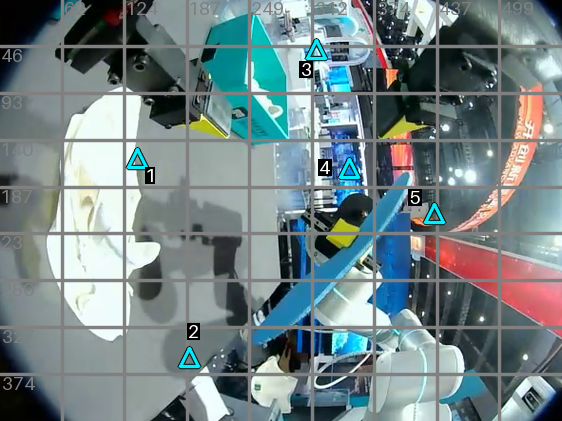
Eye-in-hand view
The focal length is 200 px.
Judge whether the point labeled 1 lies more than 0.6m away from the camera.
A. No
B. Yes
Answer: A. No
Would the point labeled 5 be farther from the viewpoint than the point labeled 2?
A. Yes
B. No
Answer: A. Yes
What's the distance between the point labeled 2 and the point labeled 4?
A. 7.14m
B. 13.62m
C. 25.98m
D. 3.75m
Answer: A. 7.14m
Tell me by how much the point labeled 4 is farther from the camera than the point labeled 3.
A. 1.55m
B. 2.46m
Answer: B. 2.46m
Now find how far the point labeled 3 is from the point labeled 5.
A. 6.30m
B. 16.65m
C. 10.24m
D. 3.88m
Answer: A. 6.30m
